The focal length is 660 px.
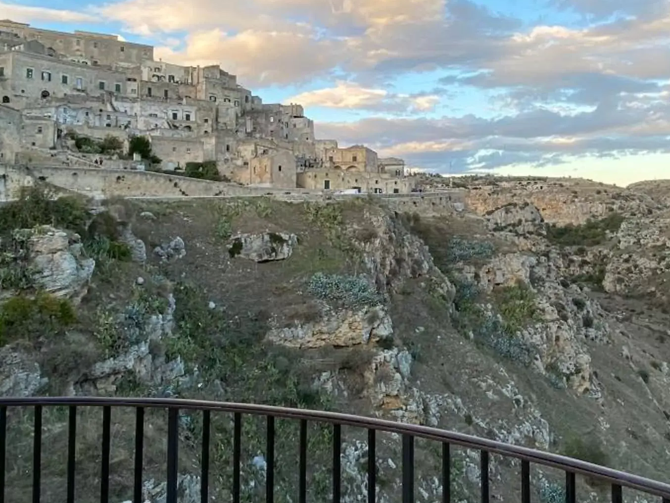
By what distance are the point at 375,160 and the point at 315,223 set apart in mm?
38405

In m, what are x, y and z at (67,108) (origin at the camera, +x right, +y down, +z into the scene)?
(-17.64, -9.66, 44.28)

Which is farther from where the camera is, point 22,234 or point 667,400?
point 667,400

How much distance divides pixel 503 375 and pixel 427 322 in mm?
3726

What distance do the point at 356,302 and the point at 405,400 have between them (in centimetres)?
382

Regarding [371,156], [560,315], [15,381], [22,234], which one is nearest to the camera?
[15,381]

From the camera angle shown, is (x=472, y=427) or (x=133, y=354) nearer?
(x=133, y=354)

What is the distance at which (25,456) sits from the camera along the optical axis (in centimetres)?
1262

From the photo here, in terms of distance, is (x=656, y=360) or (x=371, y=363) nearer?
(x=371, y=363)

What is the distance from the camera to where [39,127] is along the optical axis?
3901 cm

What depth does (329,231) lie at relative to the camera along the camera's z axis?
27097 mm

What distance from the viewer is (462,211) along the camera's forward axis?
134 feet

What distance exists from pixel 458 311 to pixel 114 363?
1602cm

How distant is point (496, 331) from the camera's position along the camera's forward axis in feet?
92.4

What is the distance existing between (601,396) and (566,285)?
35.6 ft

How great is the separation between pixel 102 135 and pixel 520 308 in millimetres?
29808

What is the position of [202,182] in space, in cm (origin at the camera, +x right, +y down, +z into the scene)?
(-600, -328, 3071)

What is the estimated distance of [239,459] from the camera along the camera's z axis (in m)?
2.55

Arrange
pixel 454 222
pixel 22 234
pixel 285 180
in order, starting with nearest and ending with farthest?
pixel 22 234, pixel 454 222, pixel 285 180

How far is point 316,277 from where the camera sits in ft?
79.5

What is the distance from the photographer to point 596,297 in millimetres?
42768

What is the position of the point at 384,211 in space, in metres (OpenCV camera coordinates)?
(2.32, -1.90, 29.77)

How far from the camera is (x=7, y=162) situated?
2999cm
